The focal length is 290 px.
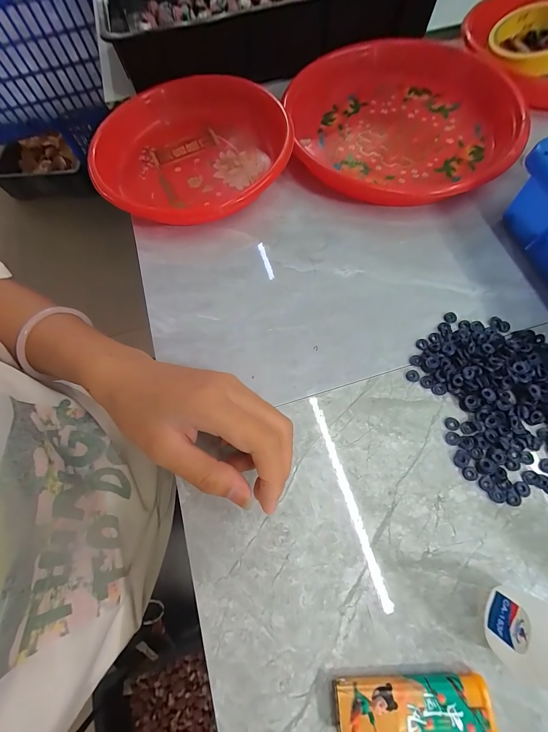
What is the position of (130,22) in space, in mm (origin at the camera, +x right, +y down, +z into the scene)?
(-194, -464, 395)

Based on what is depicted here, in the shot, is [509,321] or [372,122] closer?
[509,321]

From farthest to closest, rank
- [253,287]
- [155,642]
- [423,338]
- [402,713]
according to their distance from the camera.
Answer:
[155,642] → [253,287] → [423,338] → [402,713]

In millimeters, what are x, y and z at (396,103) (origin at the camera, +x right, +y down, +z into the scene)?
(145, -311, 347)

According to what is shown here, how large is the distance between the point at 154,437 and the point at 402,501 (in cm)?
16.1

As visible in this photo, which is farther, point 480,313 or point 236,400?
point 480,313

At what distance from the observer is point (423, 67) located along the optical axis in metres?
0.34

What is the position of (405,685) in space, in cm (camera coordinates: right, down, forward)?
(6.9, 16.7, 15.3)

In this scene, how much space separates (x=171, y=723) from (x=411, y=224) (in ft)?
3.81

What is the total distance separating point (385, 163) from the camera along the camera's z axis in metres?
0.31

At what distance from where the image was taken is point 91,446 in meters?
0.27

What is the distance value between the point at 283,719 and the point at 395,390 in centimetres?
20.0

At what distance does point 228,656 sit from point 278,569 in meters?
0.05

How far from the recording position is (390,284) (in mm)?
254

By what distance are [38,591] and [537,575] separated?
0.32 metres

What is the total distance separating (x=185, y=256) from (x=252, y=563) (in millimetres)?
256

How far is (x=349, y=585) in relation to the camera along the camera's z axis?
0.18 m

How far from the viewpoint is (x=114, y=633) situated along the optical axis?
9.70 inches

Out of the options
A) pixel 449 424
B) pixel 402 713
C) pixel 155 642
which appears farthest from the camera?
pixel 155 642

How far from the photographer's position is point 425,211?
0.28 m

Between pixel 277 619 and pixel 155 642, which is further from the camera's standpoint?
pixel 155 642

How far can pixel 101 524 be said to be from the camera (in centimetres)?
26.7

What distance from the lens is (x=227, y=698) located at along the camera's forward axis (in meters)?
0.16
